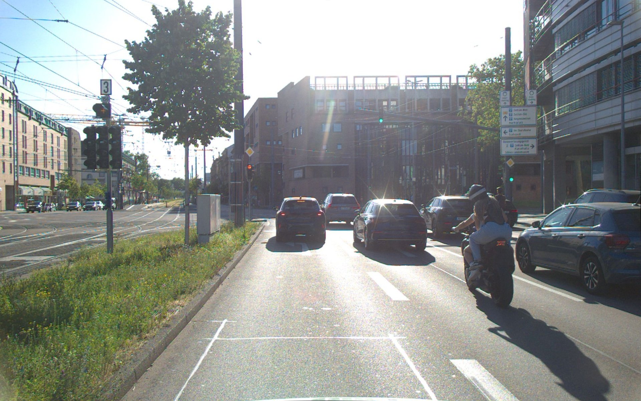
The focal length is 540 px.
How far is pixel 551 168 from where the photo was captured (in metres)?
41.3

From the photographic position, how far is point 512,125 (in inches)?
1320

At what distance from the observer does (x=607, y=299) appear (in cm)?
825

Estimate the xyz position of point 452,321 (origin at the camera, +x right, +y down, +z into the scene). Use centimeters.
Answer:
(159, 149, 678)

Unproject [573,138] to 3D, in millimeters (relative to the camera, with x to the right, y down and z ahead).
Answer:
(13606, -3090, 29559)

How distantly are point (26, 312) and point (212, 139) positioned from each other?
25.6ft

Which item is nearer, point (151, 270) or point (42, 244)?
point (151, 270)

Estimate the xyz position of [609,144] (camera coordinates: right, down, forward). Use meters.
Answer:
(13.99, -2.49, 26.55)

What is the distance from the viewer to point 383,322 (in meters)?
6.61

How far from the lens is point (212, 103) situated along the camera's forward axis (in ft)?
42.8

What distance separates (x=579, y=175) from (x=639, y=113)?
35993 millimetres

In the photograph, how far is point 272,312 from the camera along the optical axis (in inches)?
282

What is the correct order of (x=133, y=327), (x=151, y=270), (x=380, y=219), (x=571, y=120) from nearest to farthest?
(x=133, y=327)
(x=151, y=270)
(x=380, y=219)
(x=571, y=120)

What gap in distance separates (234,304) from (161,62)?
7.16 m

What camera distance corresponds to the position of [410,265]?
12253mm

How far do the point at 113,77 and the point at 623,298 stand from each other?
12.9 meters

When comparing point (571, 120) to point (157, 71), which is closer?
point (157, 71)

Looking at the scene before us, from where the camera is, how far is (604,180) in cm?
2681

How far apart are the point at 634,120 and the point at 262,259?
756 inches

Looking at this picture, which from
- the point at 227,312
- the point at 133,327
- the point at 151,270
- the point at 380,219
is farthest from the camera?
the point at 380,219

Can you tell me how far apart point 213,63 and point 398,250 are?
23.3 feet

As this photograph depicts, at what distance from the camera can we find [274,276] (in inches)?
406
